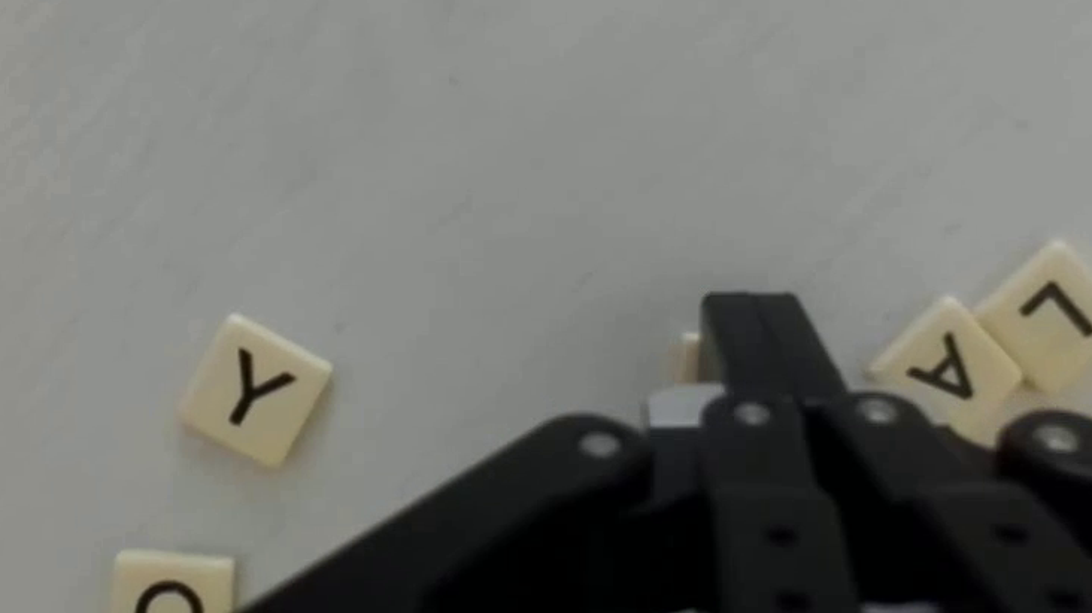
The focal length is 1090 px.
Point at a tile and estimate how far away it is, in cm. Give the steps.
Pixel: (260, 384)
Edge pixels: (224, 445), (283, 338)
Size in pixels = sqrt((283 - 224)**2 + (445 - 338)**2) = 122 px
Actual size ~ 1.9 cm
Distance from the camera = focal length * actual size / size in pixels = 1090 * 1.9 / 122 = 17.0 cm
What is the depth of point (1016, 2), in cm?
17.9
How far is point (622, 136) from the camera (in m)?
0.177
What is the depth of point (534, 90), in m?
0.176
